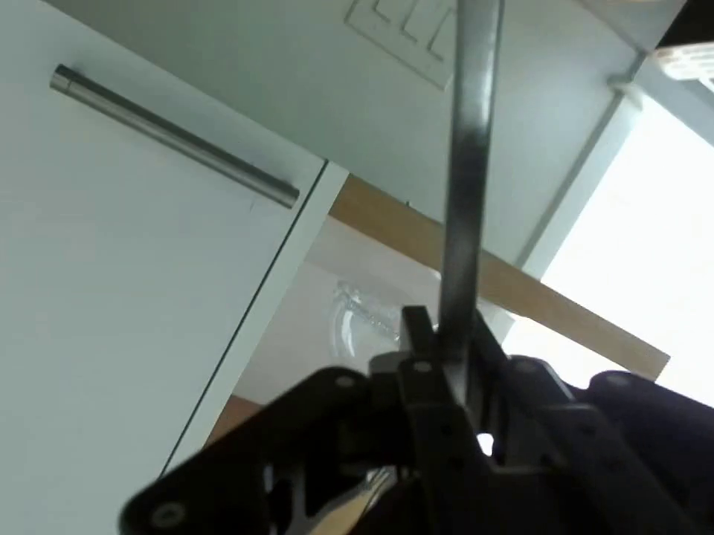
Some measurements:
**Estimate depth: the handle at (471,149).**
Approx. 12.7 centimeters

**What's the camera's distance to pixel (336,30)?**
Approx. 70.7 centimeters

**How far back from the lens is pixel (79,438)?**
Approx. 42.0 centimeters

